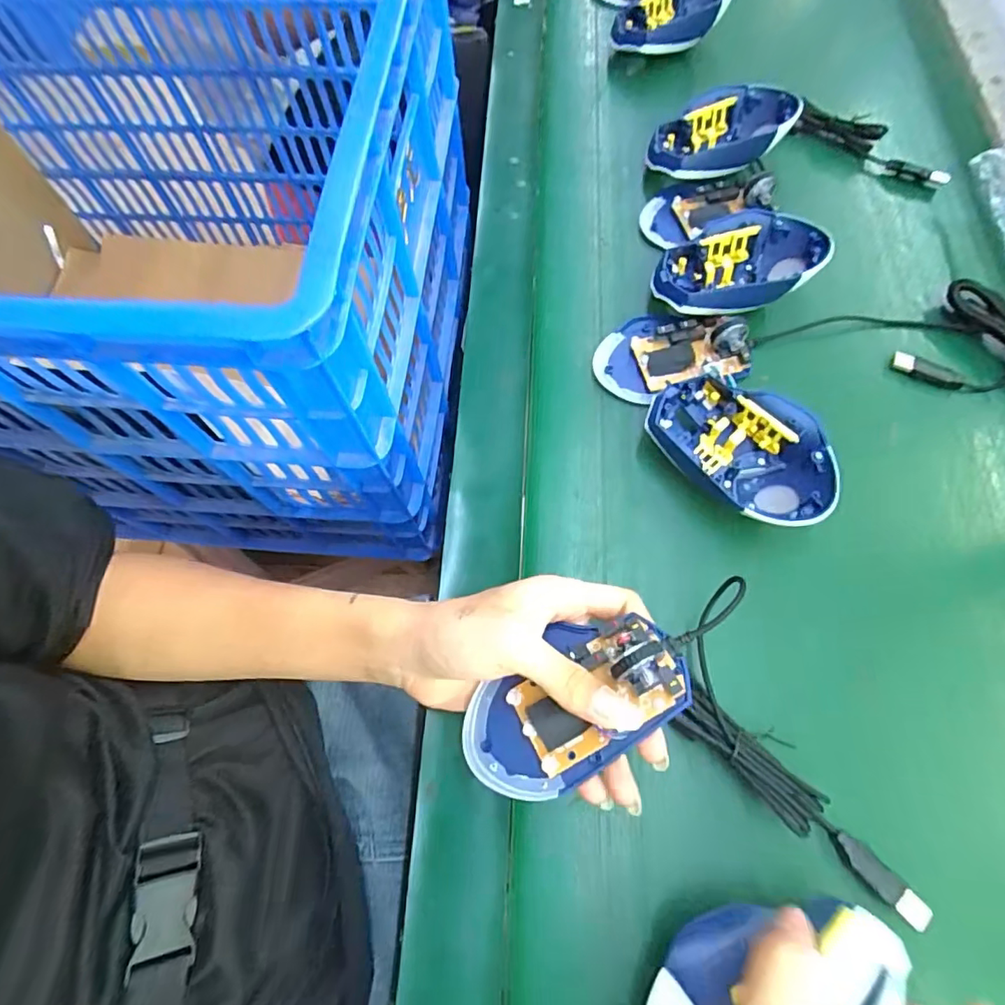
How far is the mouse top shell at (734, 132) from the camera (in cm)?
45.7
